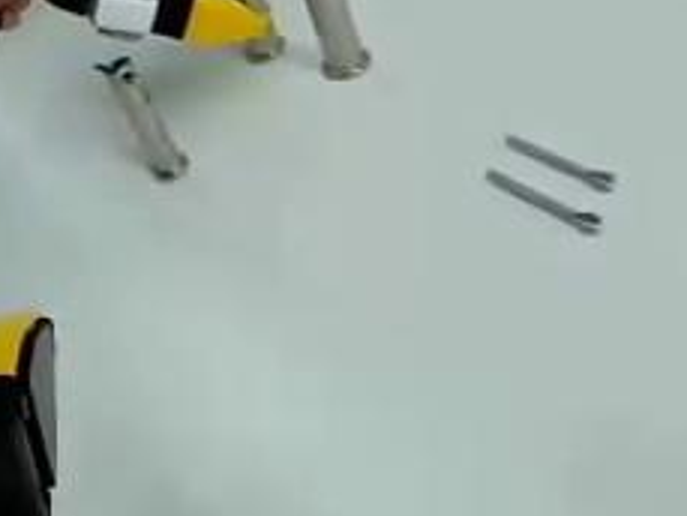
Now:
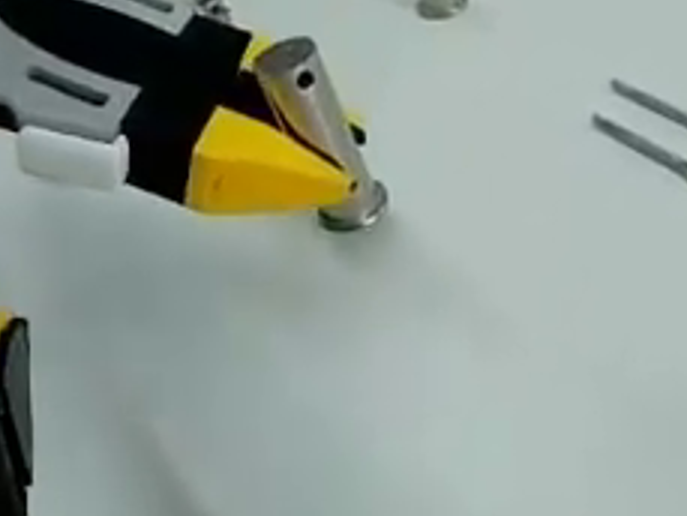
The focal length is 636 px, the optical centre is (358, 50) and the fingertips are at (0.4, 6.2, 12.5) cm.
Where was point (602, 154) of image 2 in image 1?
[495, 208]
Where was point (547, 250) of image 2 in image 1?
[441, 301]
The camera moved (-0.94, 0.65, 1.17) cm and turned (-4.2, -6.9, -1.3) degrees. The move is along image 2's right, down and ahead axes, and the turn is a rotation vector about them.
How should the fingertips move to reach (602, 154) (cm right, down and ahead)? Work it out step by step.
In image 1: (495, 208)
Lens distortion: too large to triangulate
Estimated depth ≈ 20.9 cm
Right of the camera ≈ 8.5 cm
Down from the camera ≈ 3.7 cm
Offset = (right, down, depth) − fingertips = (8.5, 3.7, 20.9) − (0.4, 6.2, 12.5) = (8.1, -2.5, 8.4) cm
Would the fingertips close on that exact spot? no
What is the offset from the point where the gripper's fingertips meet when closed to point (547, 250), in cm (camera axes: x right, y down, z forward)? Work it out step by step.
In image 1: (441, 301)
Lens distortion: too large to triangulate
Estimated depth ≈ 18.5 cm
Right of the camera ≈ 5.9 cm
Down from the camera ≈ 6.2 cm
Offset = (right, down, depth) − fingertips = (5.9, 6.2, 18.5) − (0.4, 6.2, 12.5) = (5.5, 0.0, 6.0) cm
Would the fingertips close on that exact spot? no
